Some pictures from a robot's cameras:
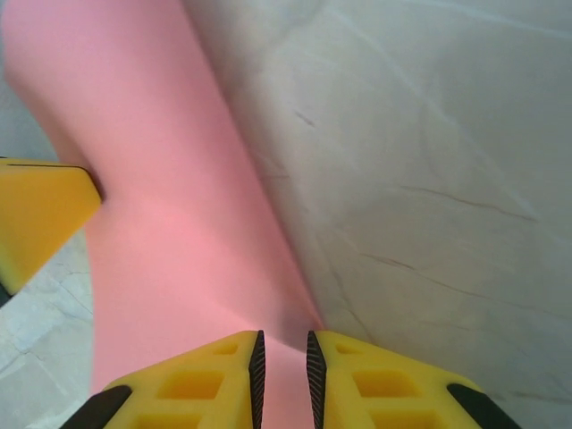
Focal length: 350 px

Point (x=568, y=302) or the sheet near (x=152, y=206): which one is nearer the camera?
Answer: I'd say point (x=568, y=302).
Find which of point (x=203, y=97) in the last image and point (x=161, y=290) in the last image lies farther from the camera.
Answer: Point (x=161, y=290) in the last image is deeper.
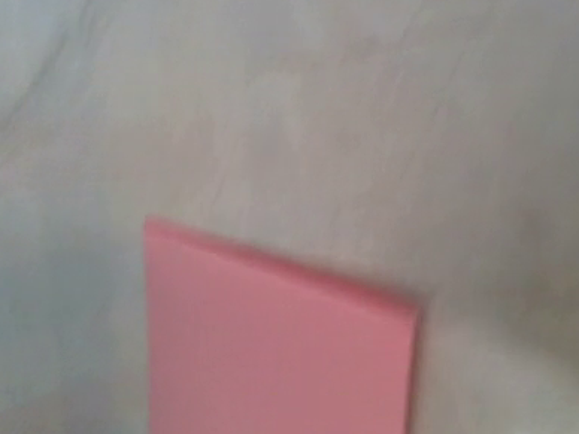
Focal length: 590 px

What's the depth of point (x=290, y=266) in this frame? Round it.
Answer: Maybe 0.14 m.
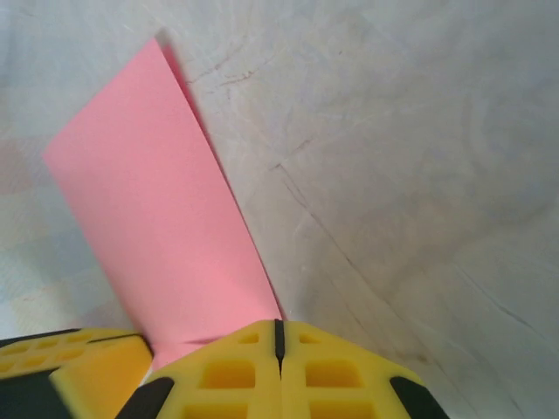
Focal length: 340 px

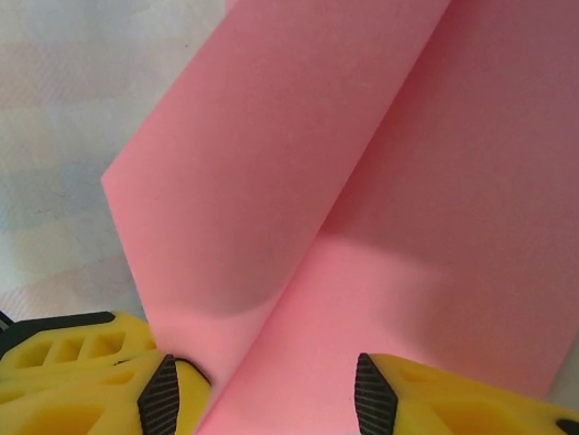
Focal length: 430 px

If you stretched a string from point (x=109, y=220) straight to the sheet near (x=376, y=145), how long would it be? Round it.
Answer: Roughly 0.14 m.
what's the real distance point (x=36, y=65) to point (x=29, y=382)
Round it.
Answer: Around 0.16 m, point to point.
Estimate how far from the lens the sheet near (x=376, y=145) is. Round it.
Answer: Depth: 0.10 m.
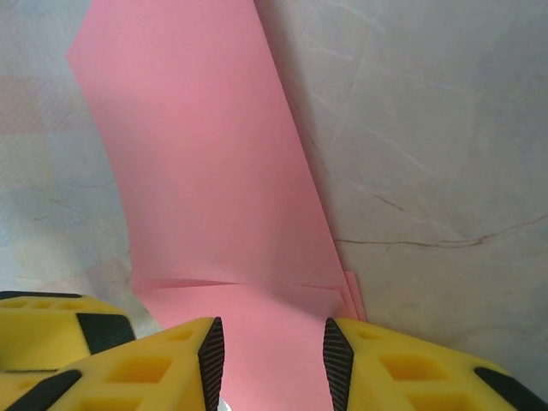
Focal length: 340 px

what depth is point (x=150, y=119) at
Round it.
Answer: I'd say 0.12 m.
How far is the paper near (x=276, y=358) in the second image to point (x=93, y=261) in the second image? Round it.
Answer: I'd say 0.08 m.
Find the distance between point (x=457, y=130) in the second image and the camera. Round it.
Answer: Close to 0.11 m.
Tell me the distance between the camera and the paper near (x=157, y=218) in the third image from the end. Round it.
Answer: Estimated at 0.13 m.
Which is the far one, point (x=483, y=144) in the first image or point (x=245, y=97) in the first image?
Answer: Point (x=245, y=97) in the first image is deeper.
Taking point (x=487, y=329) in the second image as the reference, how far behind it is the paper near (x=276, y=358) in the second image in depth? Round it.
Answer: Looks like 0.04 m.
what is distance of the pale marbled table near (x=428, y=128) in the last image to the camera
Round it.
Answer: Roughly 0.07 m from the viewpoint.
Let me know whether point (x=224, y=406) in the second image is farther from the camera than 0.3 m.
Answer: no
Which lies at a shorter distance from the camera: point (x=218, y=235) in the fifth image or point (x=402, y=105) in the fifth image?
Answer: Point (x=402, y=105) in the fifth image, I think.
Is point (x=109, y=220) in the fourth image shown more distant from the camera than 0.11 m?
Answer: yes
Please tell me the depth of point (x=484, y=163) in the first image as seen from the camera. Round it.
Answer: Point (x=484, y=163) in the first image sits about 0.06 m away.
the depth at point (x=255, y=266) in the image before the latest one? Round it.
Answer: Maybe 0.11 m.
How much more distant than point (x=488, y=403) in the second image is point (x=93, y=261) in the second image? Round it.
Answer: Roughly 0.09 m farther from the camera.
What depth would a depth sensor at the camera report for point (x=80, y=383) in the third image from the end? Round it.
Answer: That's 0.13 m.
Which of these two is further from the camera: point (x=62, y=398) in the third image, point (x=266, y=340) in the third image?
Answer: Point (x=62, y=398) in the third image is further.
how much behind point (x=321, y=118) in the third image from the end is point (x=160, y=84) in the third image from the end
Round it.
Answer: Just about 0.03 m.
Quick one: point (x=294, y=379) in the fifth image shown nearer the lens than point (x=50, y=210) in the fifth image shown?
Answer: yes
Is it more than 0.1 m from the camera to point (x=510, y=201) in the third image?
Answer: no
